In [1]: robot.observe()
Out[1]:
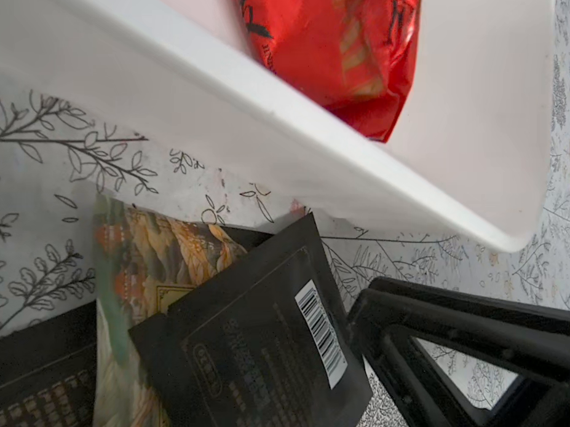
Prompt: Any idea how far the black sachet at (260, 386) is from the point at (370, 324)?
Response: 0.044 m

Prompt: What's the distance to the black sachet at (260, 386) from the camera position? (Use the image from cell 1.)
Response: 0.124 m

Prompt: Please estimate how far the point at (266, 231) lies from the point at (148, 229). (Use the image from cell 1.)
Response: 0.052 m

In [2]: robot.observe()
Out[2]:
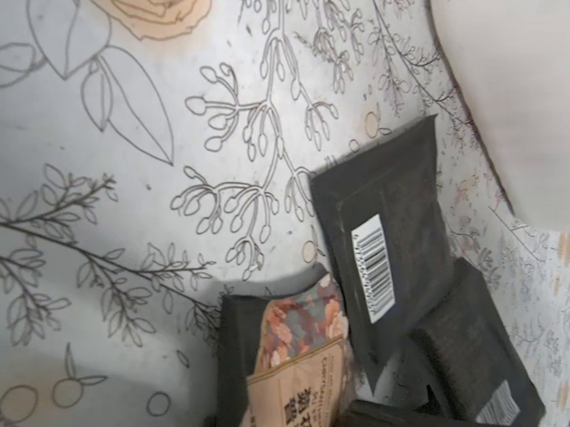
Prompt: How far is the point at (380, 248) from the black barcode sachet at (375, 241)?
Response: 0.004 m

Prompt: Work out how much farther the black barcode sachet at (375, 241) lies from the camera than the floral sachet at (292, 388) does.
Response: 0.037 m

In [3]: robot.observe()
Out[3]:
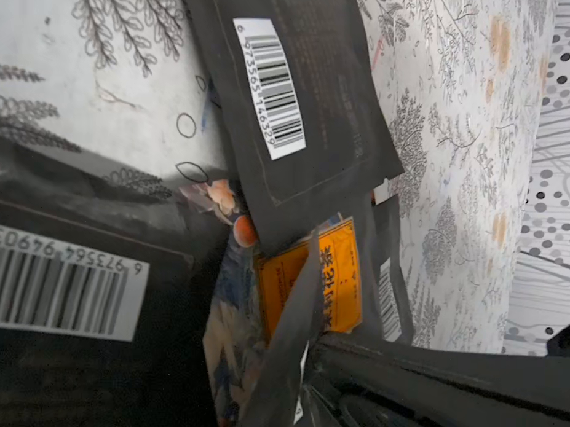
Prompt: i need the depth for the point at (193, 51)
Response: 0.109 m

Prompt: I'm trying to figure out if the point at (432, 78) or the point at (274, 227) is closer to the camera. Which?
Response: The point at (274, 227)

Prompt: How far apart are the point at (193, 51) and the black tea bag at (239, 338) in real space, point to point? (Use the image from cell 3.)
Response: 0.071 m

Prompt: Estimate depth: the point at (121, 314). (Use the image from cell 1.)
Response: 0.100 m

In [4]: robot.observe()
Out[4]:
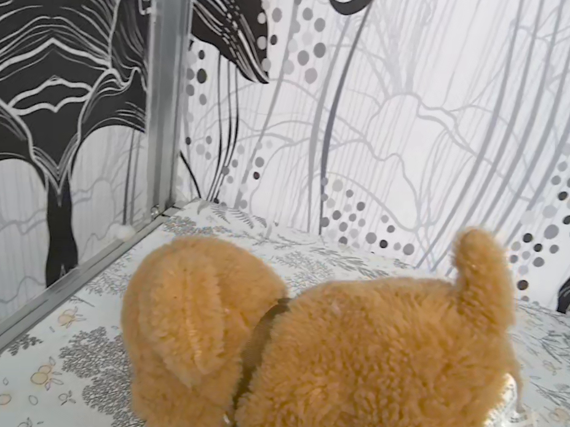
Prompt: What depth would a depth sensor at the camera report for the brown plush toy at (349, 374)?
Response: 0.194 m

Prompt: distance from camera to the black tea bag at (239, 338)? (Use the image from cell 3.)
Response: 0.109 m

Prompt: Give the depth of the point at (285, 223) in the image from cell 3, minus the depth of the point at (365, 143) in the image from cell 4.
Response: -0.398 m

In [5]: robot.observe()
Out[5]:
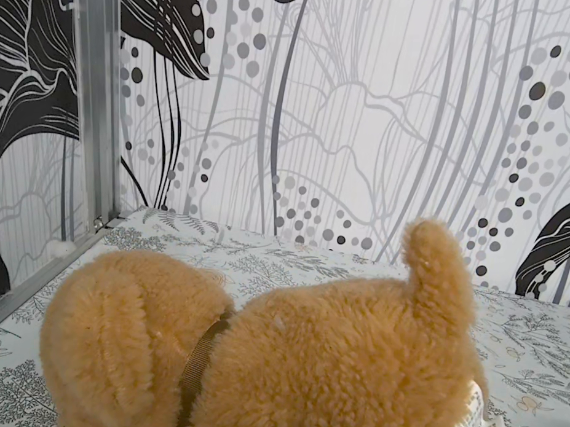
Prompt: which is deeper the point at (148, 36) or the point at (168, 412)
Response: The point at (148, 36)

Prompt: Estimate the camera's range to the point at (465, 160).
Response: 0.482 m

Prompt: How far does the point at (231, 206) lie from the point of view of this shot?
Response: 0.533 m

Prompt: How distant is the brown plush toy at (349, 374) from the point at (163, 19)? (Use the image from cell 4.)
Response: 0.451 m

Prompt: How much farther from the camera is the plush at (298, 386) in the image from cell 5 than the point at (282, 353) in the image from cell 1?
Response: 0.035 m

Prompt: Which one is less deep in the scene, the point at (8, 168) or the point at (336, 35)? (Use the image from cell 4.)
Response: The point at (8, 168)

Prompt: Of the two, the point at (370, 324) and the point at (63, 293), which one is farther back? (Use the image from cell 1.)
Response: The point at (370, 324)

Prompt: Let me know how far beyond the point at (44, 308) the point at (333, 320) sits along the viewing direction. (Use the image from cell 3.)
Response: 0.067 m

